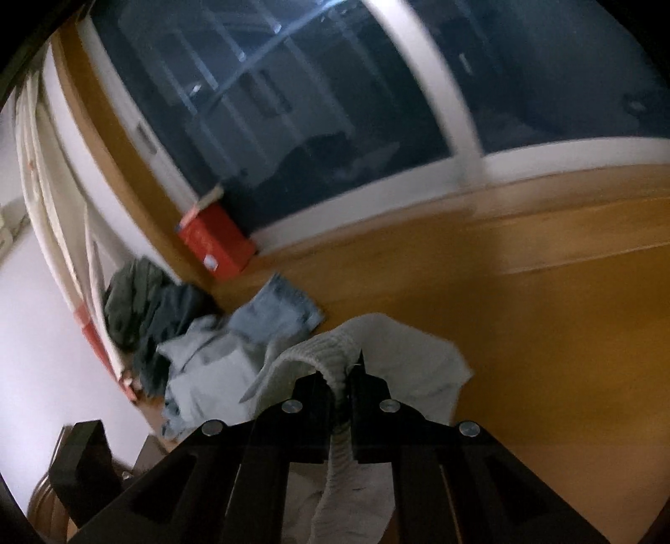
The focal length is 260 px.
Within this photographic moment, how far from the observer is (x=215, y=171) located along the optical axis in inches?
20.54

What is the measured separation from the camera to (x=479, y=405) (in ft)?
0.67

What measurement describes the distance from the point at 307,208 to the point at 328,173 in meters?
0.10

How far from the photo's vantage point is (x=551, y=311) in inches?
8.59

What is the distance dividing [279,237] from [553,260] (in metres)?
0.55

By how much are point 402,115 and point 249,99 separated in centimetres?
28.8

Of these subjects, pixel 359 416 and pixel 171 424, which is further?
pixel 171 424

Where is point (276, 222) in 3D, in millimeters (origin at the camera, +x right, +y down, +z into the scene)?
(-143, -149, 575)

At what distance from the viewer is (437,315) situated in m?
0.31

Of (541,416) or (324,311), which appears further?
(324,311)

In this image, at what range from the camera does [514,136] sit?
0.26 m

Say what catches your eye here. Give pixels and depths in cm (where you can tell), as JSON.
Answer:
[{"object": "red box", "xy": [217, 243], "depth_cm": 55.9}, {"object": "dark window", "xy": [293, 104]}, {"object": "grey garment", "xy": [402, 356]}, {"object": "table", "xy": [524, 314], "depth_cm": 24.1}]

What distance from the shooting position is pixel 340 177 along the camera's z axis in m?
0.45

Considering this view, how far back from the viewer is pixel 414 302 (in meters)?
0.35

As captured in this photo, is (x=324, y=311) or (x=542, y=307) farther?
(x=324, y=311)

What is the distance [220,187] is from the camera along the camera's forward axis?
54.9 centimetres

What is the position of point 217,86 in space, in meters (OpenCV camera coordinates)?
(-0.246, -0.408, 0.362)

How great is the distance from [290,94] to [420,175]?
26.8 centimetres
